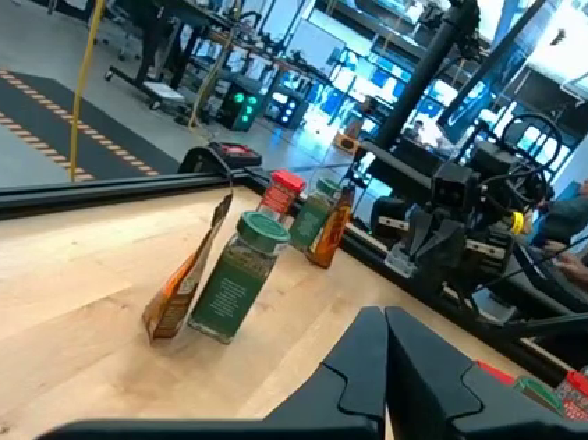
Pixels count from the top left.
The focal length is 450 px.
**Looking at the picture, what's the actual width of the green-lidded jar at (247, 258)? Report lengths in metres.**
0.041 metres.

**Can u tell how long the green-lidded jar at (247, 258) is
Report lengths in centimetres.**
11.2 centimetres.

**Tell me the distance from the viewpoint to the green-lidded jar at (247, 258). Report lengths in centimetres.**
36.6 centimetres.

